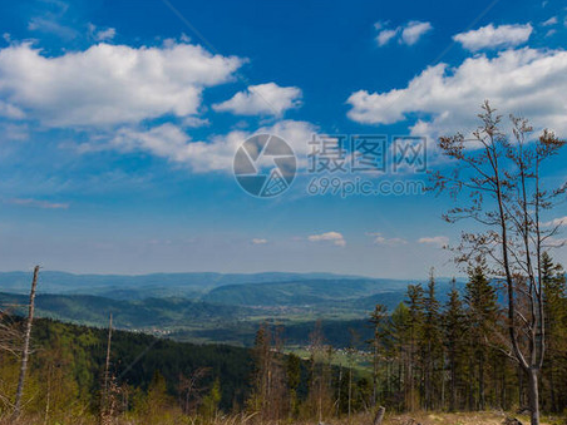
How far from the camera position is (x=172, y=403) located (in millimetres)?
63883

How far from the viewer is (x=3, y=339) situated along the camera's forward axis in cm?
570

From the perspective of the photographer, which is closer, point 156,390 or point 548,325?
point 548,325

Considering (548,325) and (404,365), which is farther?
(404,365)

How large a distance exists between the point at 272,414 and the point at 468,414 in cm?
2034

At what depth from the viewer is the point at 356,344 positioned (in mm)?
42146

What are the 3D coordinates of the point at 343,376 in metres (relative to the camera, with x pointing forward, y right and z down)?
(61.07, 9.01, 22.37)

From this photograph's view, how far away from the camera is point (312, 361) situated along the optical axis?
43.8m

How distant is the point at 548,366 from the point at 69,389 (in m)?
42.2

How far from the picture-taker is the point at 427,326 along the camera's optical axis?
136ft

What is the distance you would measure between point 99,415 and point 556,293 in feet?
132

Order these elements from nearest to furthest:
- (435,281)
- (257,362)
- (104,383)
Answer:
1. (104,383)
2. (435,281)
3. (257,362)

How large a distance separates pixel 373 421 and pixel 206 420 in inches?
300

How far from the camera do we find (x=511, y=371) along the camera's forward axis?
41.6 metres

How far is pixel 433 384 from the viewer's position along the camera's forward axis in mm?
47012

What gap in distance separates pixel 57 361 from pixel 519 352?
46470 millimetres

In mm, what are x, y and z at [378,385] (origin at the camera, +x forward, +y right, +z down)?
(52641, 11998, 20500)

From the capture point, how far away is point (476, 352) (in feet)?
136

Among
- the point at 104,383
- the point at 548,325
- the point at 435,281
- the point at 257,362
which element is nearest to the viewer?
the point at 104,383

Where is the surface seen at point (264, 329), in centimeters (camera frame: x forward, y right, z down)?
(4740, -140, 1213)

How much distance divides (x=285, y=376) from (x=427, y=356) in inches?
802

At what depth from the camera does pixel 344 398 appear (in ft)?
179

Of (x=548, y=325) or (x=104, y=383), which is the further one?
(x=548, y=325)
